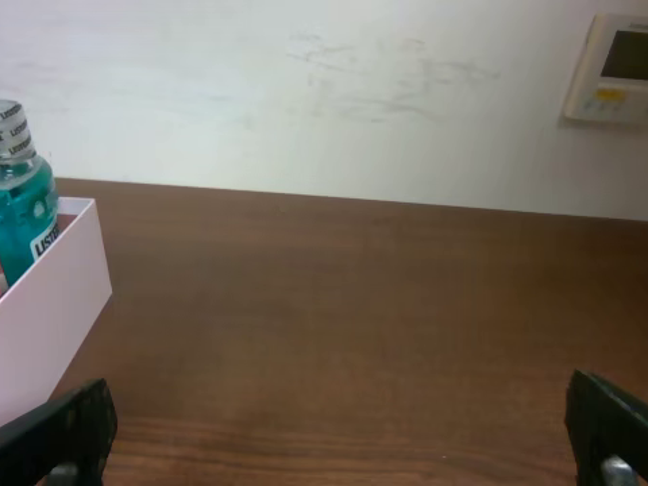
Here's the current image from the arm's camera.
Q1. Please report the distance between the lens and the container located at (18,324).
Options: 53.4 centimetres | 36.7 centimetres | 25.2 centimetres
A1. 25.2 centimetres

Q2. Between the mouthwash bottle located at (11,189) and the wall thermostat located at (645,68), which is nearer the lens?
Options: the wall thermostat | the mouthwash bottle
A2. the mouthwash bottle

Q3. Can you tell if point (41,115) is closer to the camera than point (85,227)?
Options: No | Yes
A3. No

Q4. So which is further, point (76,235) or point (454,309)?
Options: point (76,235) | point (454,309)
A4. point (454,309)

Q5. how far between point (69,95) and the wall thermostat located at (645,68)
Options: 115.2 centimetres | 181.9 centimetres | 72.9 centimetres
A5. 72.9 centimetres

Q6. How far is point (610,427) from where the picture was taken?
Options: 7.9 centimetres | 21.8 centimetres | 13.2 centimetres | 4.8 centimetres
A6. 7.9 centimetres

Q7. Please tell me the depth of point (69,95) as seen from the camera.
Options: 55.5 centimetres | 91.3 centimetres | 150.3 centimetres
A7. 55.5 centimetres

